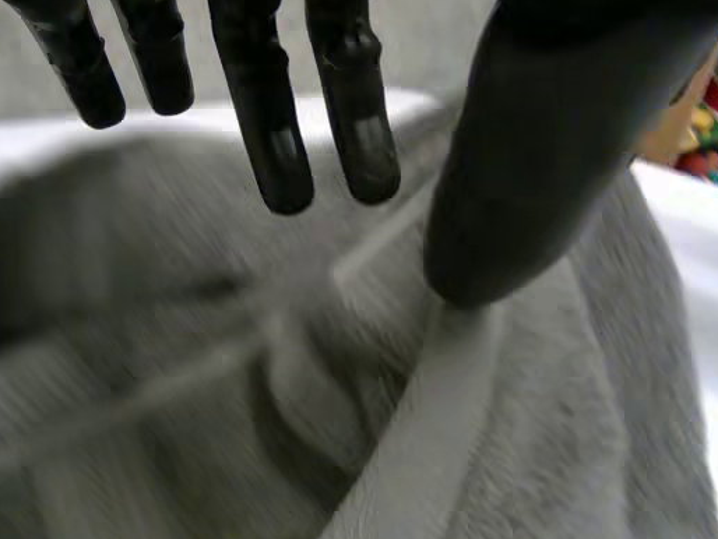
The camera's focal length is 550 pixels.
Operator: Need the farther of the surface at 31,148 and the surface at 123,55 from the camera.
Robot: the surface at 123,55
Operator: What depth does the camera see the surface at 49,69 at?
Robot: 60.0 cm
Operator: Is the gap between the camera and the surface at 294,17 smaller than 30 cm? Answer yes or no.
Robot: no
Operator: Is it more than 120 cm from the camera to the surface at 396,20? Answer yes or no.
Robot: no
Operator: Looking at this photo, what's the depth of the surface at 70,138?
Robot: 58.2 cm
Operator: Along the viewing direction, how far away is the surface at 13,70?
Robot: 57.7 cm
